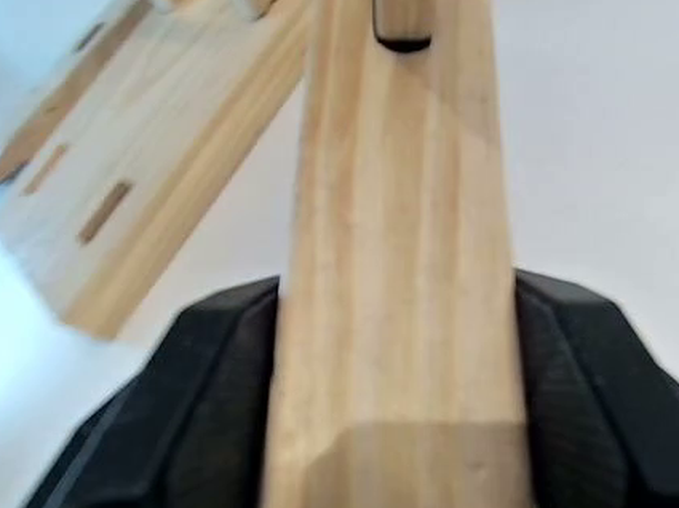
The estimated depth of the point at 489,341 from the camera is 7.8 centimeters.
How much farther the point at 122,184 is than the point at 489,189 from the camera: 14.7 centimeters.
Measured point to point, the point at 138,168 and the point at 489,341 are 20.5 centimeters apart.
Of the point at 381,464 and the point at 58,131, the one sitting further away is the point at 58,131.
